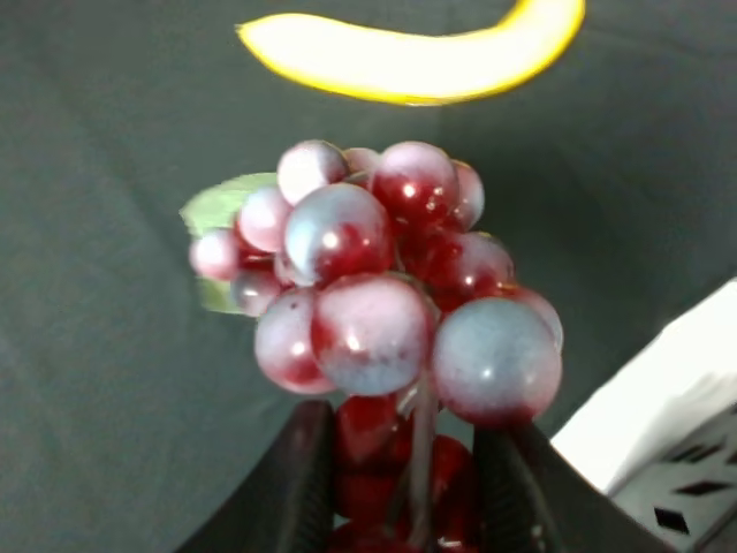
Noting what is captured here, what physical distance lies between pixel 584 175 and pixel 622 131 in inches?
1.39

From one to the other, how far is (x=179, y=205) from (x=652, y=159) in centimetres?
28.0

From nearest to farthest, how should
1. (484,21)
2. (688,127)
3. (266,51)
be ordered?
(266,51) < (484,21) < (688,127)

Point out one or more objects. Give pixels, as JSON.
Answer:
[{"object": "grapes", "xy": [381, 300]}]

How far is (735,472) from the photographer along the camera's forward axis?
1.546 feet

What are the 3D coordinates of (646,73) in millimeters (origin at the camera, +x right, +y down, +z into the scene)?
(166, -119, 421)

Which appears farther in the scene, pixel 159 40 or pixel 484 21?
pixel 484 21

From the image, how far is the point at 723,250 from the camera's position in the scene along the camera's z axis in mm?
441

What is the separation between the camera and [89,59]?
358 millimetres

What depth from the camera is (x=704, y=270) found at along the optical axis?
1.441 ft

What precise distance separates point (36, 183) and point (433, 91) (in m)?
0.208

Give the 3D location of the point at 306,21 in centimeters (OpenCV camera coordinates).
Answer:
(-3.0, -12.5, 35.2)

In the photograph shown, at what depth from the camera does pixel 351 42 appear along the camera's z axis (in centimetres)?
35.4

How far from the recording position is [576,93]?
414mm

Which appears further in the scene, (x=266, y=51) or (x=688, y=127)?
(x=688, y=127)

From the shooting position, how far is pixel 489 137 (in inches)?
15.95

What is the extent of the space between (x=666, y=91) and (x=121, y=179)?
12.55 inches

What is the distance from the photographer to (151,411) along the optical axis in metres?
0.377
